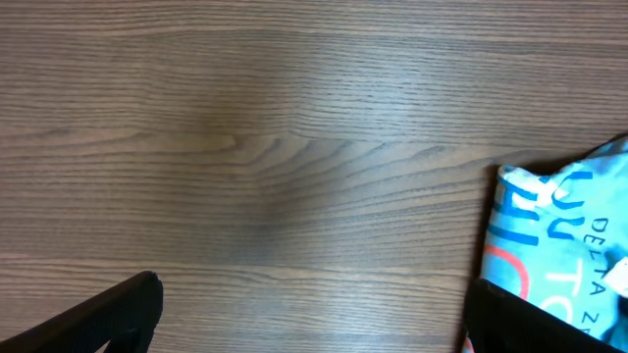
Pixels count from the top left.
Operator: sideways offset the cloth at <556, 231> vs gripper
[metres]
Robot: 0.203 metres right.
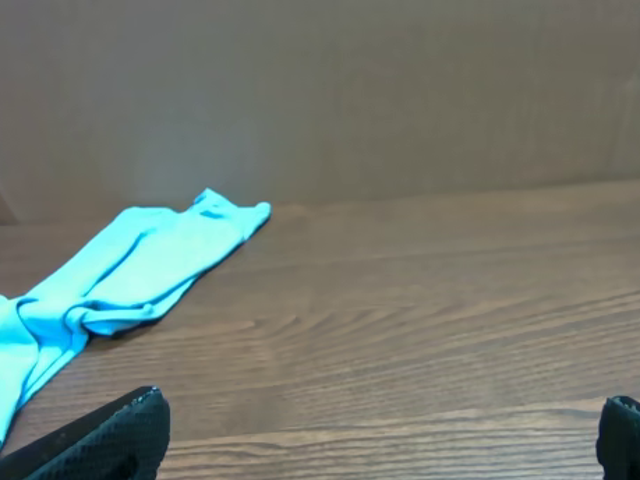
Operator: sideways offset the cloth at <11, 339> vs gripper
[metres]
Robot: 0.296 metres left.
